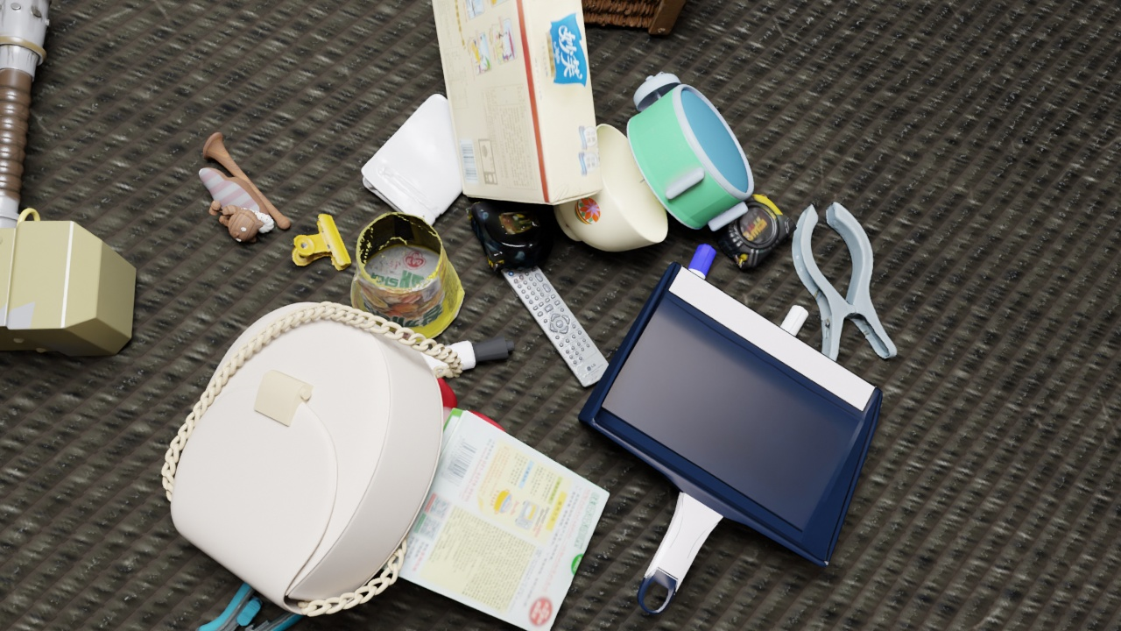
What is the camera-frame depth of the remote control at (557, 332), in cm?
74.4
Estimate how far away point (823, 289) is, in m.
0.77
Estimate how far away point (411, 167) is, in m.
0.74
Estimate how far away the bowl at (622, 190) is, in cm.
74.1
